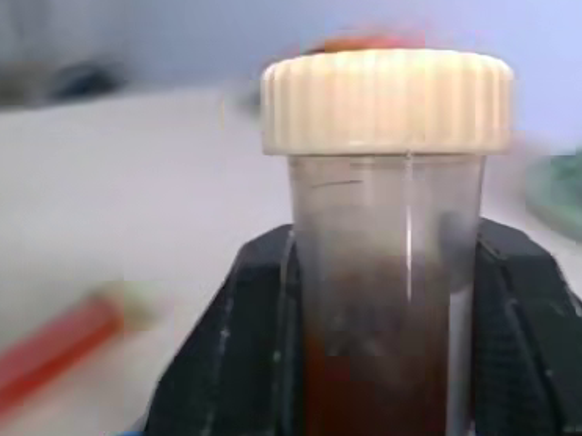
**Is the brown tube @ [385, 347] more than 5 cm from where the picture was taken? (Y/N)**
Y.

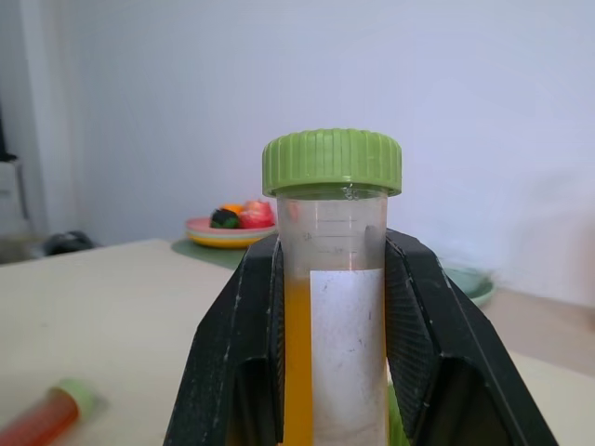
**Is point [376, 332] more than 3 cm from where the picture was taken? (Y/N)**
Y.

